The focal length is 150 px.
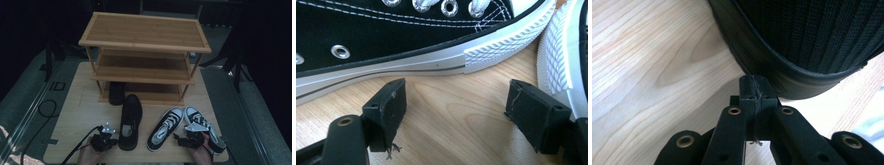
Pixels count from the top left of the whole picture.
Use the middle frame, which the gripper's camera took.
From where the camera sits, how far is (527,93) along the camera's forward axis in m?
0.07

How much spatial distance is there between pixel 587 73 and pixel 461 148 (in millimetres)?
79

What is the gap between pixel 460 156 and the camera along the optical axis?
0.09m

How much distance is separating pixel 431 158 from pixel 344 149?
0.179 feet

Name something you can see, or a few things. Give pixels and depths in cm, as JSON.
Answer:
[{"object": "white rubber toe cap", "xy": [502, 41], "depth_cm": 9.2}]

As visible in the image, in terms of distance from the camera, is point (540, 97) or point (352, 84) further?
point (352, 84)

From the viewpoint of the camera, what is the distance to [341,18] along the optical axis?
0.07 m

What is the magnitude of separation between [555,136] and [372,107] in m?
0.08

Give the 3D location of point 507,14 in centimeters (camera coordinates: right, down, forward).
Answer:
(4.0, -4.1, 8.9)

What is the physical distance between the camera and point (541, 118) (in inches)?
2.61

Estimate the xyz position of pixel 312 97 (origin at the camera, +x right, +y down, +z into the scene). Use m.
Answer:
(-0.093, 0.011, 0.107)

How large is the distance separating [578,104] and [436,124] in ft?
0.26

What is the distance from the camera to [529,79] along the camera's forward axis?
11.6cm

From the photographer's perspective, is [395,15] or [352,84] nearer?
[395,15]

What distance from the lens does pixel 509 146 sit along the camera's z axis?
0.09 meters

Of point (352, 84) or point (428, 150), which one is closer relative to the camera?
point (428, 150)

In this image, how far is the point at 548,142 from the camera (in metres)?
0.07

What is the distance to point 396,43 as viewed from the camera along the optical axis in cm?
8.3
